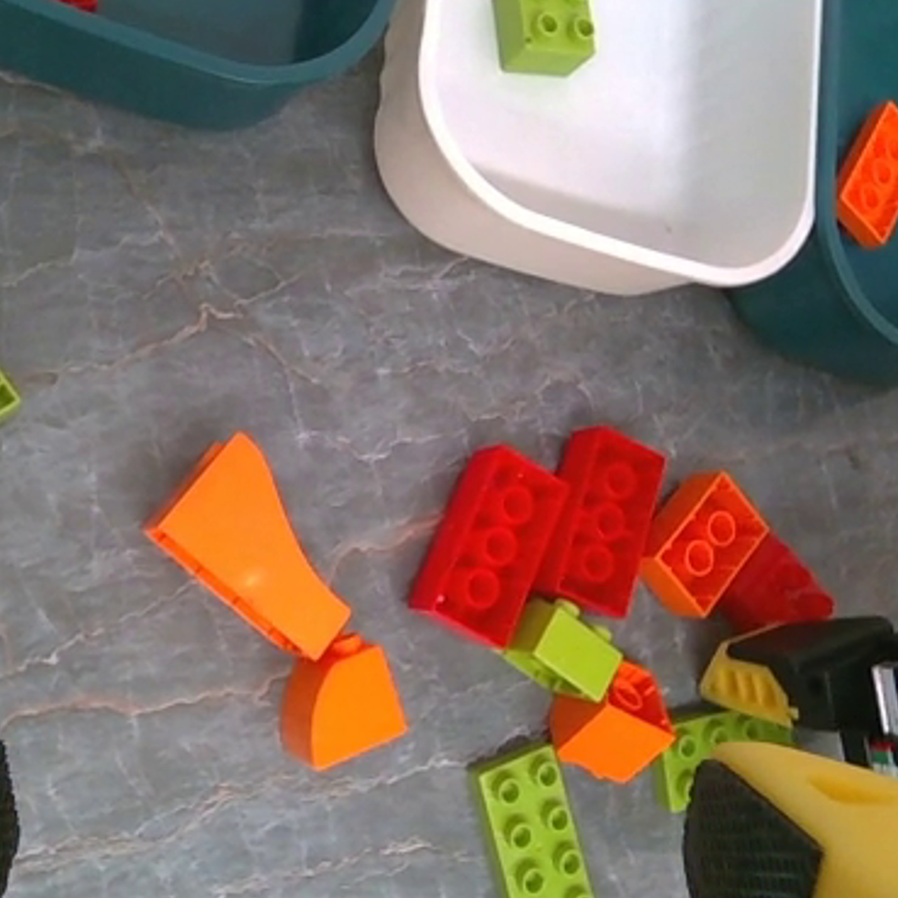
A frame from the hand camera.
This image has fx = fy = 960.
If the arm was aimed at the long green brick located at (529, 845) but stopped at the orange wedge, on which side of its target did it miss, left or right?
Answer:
left
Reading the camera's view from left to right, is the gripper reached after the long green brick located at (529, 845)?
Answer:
no
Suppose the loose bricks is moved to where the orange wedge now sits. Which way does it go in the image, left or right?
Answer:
left
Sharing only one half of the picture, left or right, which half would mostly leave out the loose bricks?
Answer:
left
